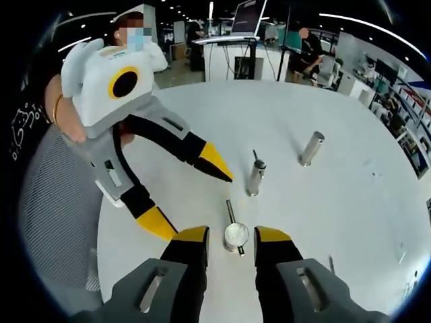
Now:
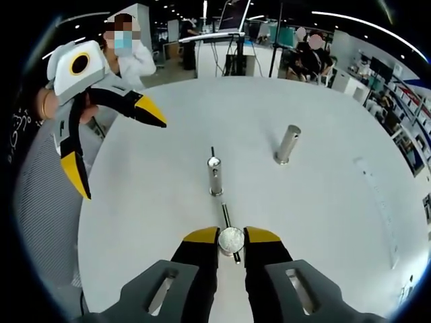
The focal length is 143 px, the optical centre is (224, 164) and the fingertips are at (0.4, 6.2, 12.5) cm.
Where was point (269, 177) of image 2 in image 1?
[295, 178]
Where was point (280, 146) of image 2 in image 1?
[304, 150]
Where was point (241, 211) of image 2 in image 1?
[267, 211]
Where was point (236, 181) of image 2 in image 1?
[267, 182]
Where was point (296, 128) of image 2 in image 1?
[320, 135]
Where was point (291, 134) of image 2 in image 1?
[316, 139]
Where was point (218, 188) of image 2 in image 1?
[254, 189]
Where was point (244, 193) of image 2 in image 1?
[274, 193]
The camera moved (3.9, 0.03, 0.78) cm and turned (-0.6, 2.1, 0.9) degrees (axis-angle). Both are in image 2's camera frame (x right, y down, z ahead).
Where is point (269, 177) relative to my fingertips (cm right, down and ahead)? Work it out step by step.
In image 1: (295, 178)
Lens distortion: too large to triangulate
Depth by eye ≈ 20.3 cm
Right of the camera ≈ 6.6 cm
Down from the camera ≈ 1.9 cm
Offset = (right, down, depth) - fingertips = (6.6, 1.9, 20.3) - (0.4, 6.2, 12.5) = (6.2, -4.3, 7.8) cm
Is that point where the fingertips would close? no
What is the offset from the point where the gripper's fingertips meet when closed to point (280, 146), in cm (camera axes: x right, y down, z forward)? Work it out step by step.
In image 1: (304, 150)
Lens distortion: too large to triangulate
Depth by eye ≈ 20.6 cm
Right of the camera ≈ 8.6 cm
Down from the camera ≈ -2.8 cm
Offset = (right, down, depth) - fingertips = (8.6, -2.8, 20.6) - (0.4, 6.2, 12.5) = (8.2, -9.0, 8.1) cm
Is that point where the fingertips would close? no
